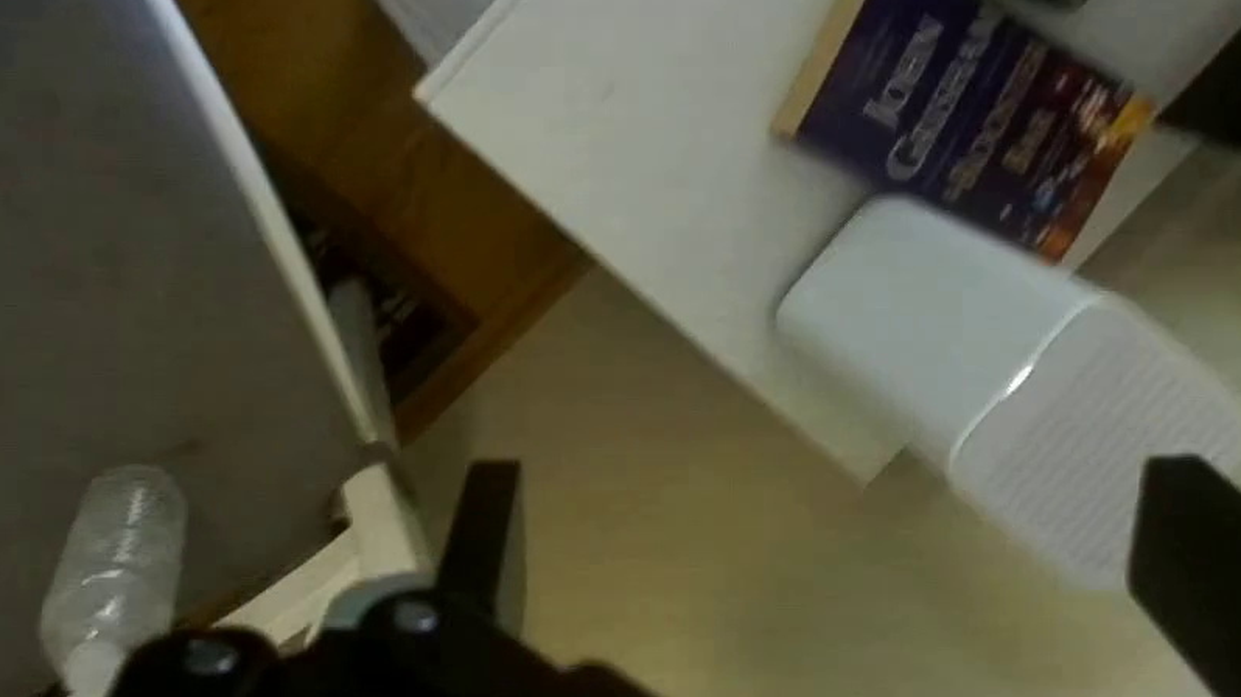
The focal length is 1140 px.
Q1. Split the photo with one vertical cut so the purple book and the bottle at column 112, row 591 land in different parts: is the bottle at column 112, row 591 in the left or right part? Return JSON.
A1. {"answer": "left"}

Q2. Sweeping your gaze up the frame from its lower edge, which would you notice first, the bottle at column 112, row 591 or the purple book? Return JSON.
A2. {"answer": "the bottle"}

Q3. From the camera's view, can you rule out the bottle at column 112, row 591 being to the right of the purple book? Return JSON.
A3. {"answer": "yes"}

